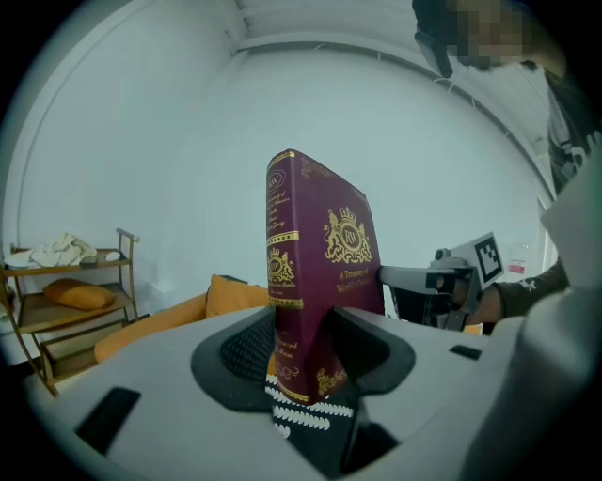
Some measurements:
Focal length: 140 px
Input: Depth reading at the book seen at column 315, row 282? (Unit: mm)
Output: 95
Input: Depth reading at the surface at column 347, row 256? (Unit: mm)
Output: 116
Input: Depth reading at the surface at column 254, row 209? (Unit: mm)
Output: 745
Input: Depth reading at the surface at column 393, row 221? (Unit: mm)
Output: 676
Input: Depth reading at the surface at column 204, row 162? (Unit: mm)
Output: 766
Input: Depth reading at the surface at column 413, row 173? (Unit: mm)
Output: 657
